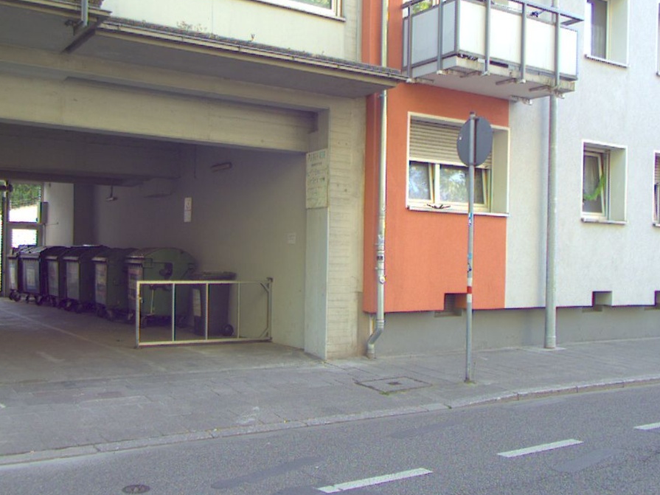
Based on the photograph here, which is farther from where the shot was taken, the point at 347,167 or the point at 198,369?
the point at 347,167

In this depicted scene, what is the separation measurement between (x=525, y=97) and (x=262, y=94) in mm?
4672

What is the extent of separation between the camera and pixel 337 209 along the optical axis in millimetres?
10252

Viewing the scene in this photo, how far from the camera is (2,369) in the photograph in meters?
7.83

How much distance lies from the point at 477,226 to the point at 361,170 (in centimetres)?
233

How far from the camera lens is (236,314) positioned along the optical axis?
1233cm

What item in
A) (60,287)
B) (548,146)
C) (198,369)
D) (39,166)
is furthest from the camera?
(60,287)

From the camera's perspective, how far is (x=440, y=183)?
38.5ft

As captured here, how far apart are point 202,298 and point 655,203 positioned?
9.39 meters

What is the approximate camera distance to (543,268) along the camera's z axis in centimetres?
1234

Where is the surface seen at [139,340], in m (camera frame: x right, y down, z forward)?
(-2.82, 1.32, 10.49)

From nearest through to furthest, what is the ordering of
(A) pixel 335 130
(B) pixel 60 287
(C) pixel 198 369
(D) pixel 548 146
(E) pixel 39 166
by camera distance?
(C) pixel 198 369, (A) pixel 335 130, (D) pixel 548 146, (E) pixel 39 166, (B) pixel 60 287

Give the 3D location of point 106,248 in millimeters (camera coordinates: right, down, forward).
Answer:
(-4785, 35, 15097)

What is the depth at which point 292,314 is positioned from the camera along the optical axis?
11.0m

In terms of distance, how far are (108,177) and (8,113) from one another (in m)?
8.08

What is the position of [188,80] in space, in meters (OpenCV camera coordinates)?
(-1.76, -1.98, 8.84)

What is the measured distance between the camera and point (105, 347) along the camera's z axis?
31.4ft

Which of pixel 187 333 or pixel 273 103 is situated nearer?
pixel 273 103

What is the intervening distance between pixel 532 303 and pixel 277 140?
17.8 feet

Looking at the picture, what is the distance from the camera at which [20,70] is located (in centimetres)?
814

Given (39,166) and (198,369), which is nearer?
(198,369)

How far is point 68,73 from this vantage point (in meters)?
8.49

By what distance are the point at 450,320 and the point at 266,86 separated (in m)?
4.62
